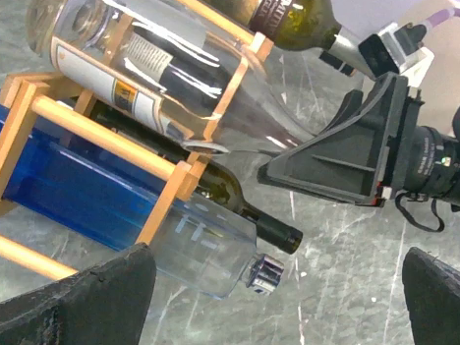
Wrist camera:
**does the gripper need to shift left to line up with the wine rack at x=30, y=94
(1) No
(2) Yes**
(2)

**What forward distance along the approach axis separates the fingertips from the wine rack at x=30, y=94?
(1) 8 cm
(2) 13 cm**
(2)

